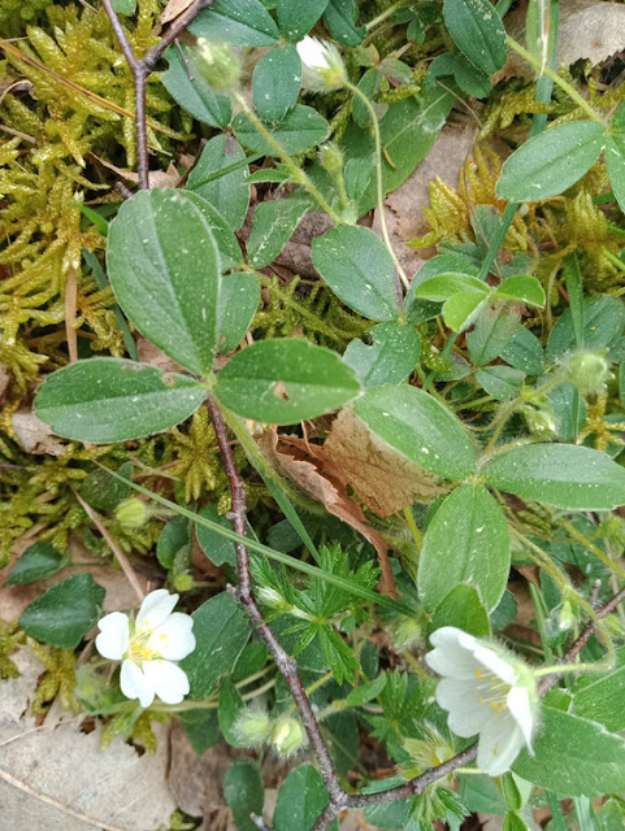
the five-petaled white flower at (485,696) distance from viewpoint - 0.148 m.
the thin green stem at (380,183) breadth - 0.001 m.
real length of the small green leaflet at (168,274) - 0.028 m.
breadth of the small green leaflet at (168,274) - 0.016 m.
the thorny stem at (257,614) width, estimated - 0.002 m.
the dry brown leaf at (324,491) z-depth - 0.173 m.
